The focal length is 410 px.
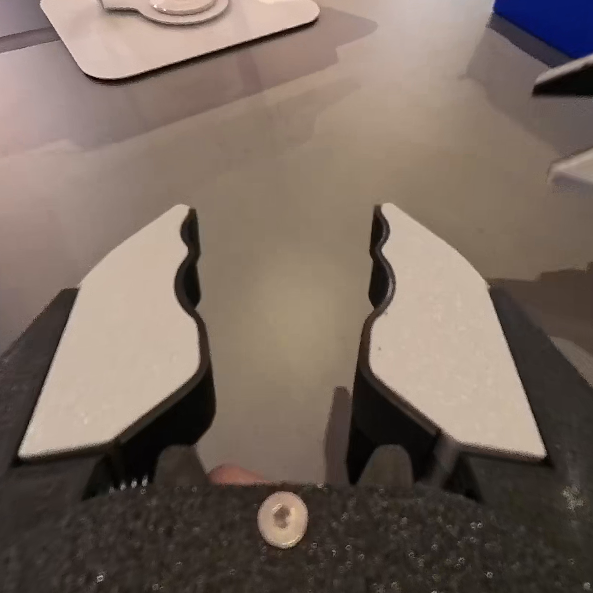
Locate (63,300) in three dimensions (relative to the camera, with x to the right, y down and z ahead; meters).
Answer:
(-0.050, 0.000, 0.087)

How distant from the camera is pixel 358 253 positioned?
0.232m

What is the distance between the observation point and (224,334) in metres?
0.206

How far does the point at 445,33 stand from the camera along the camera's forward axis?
1.150ft

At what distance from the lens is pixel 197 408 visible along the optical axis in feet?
0.247

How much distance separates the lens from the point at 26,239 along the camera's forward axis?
22.4cm

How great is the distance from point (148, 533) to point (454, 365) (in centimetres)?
5.4

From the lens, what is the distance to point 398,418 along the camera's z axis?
2.80 inches

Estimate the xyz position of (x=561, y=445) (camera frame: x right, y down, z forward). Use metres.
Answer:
(0.040, 0.021, 0.065)

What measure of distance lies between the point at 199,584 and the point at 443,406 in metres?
0.043

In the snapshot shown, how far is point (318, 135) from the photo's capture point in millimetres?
276

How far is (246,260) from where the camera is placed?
8.89 inches

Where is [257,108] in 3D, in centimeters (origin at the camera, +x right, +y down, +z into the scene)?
(-2.9, -14.2, 28.7)

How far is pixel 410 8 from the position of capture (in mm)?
371
